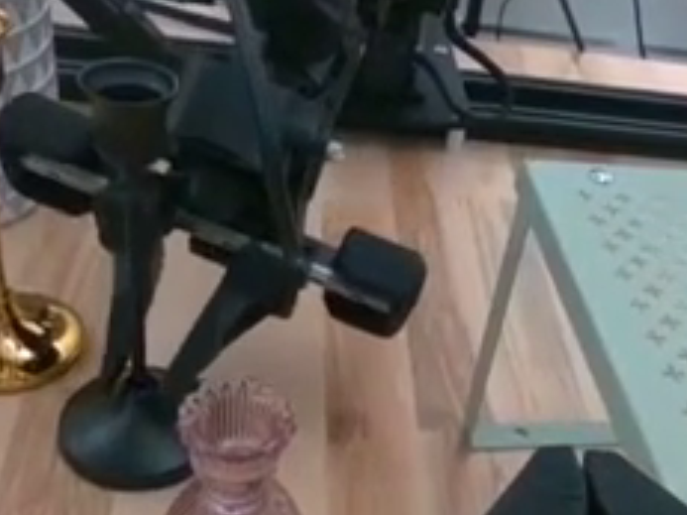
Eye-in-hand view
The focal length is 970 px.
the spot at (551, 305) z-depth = 54.1cm
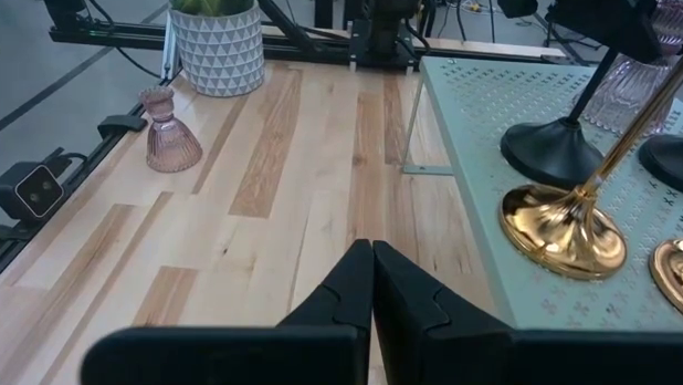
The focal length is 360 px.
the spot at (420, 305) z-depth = 6.5cm
